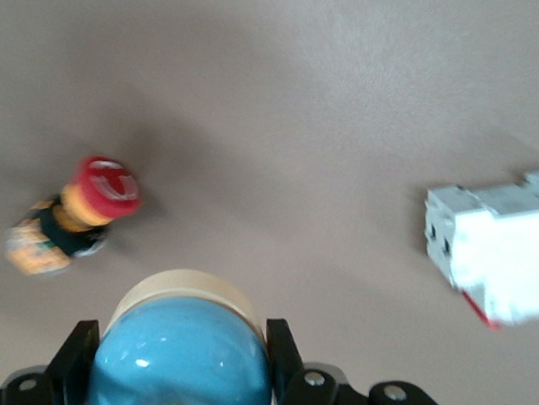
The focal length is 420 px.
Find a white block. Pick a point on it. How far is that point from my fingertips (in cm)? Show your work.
Where the fingertips would meet: pixel (181, 336), depth ≈ 16.4 cm
White block: pixel (500, 246), depth ≈ 20.7 cm
Forward = object depth - fingertip depth = 20.7 - 16.4 = 4.3 cm
Right of the fingertips ≈ 15.6 cm
Down from the fingertips ≈ -2.9 cm
Straight-line distance = sqrt(forward^2 + right^2 + down^2) = sqrt(4.3^2 + 15.6^2 + (-2.9)^2) = 16.4 cm
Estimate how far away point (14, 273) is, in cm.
27.8
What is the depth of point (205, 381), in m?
0.119
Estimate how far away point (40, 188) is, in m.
0.255
